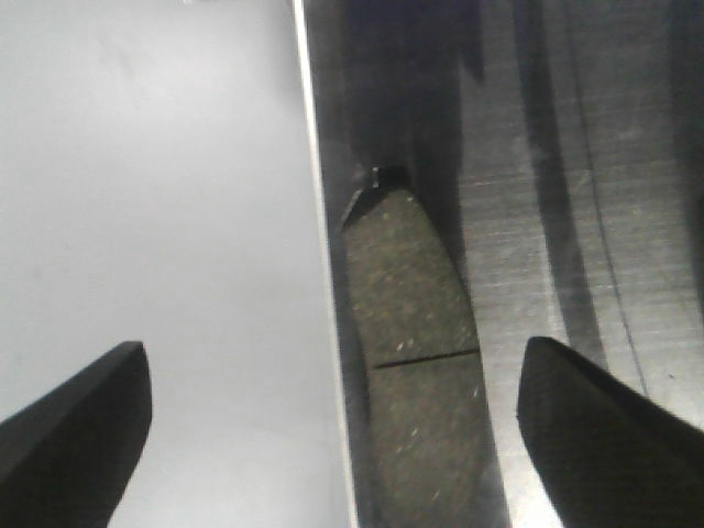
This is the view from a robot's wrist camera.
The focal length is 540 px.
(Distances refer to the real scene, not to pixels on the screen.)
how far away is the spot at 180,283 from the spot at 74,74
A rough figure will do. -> They're about 39 centimetres apart.
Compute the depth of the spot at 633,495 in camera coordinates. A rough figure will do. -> Approximately 8 centimetres.
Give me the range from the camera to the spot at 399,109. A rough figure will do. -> Maybe 17 centimetres.
